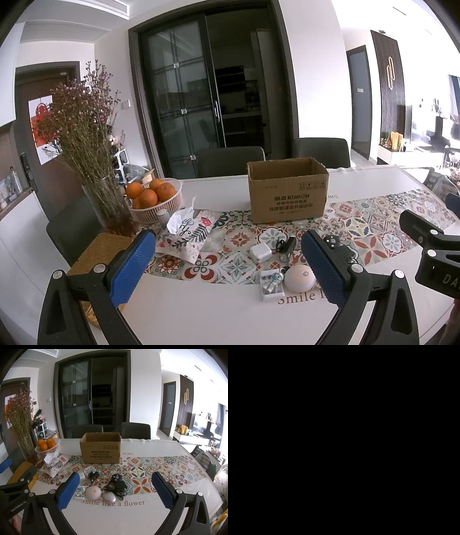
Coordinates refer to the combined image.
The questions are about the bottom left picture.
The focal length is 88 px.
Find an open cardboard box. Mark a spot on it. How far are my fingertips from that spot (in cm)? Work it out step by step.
Where the fingertips would meet: pixel (116, 471), depth ~ 12.9 cm
Open cardboard box: pixel (100, 448), depth ~ 48.1 cm
Ahead = object depth - fingertip depth = 48.1 - 12.9 = 35.2 cm
Right of the fingertips ~ -8.3 cm
Down from the fingertips ~ -3.4 cm
Distance = sqrt(ahead**2 + right**2 + down**2) = sqrt(35.2**2 + (-8.3)**2 + (-3.4)**2) = 36.3 cm
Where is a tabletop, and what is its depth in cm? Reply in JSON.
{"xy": [113, 518], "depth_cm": 26.2}
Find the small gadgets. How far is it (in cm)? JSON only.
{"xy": [93, 493], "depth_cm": 33.1}
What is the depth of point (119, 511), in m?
0.290
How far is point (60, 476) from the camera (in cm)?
42.6
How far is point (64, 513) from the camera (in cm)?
24.9
